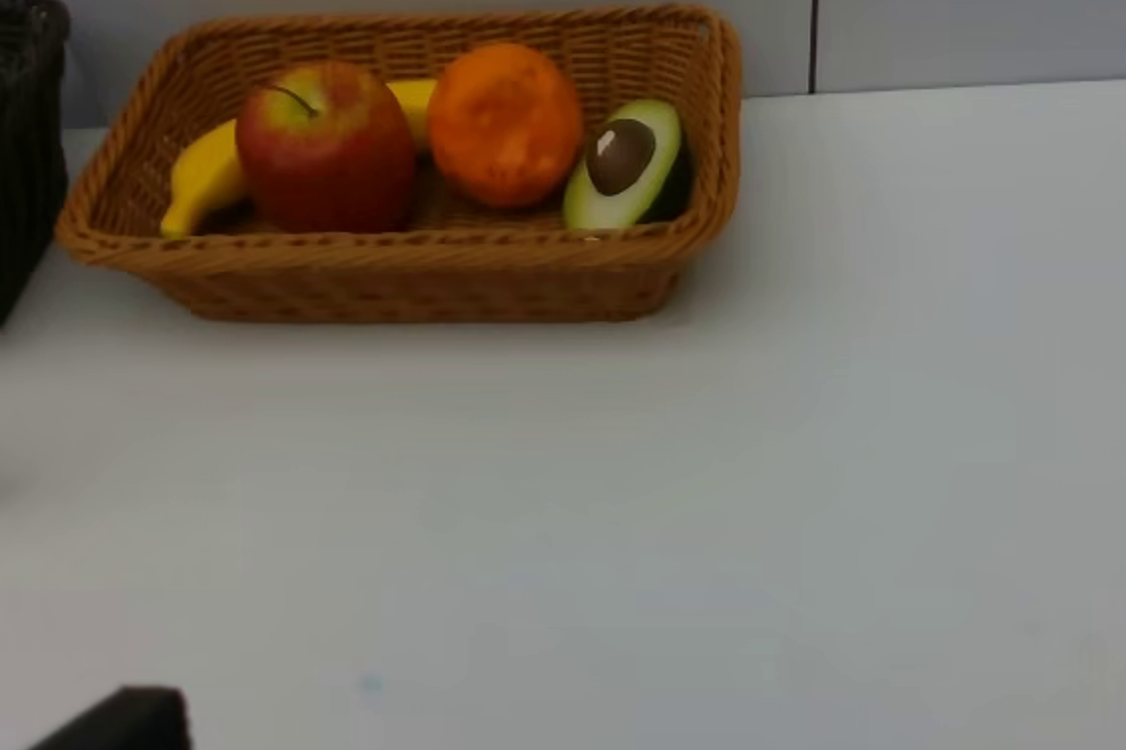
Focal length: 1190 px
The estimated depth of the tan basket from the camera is 0.519 m.
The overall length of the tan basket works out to 0.294 m.
